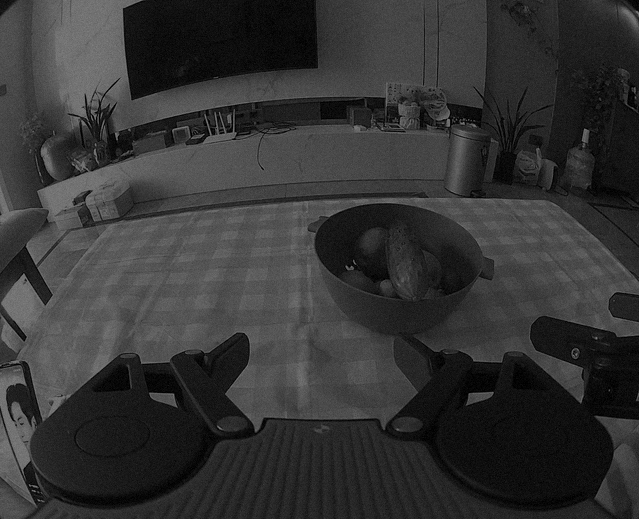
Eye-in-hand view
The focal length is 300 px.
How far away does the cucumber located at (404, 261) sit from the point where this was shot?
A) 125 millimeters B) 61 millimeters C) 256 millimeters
C
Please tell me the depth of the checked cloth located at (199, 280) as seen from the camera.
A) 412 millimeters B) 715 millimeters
A
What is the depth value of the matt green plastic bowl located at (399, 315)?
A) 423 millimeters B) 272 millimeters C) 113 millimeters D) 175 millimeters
B
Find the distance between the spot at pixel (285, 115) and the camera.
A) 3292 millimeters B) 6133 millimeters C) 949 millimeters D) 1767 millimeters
D
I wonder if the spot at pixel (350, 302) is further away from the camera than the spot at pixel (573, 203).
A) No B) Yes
A
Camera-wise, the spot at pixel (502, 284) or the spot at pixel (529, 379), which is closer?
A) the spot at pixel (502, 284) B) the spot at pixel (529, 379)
B
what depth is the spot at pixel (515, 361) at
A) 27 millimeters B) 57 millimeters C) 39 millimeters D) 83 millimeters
D
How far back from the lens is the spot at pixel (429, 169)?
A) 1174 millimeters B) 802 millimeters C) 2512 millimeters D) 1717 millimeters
D
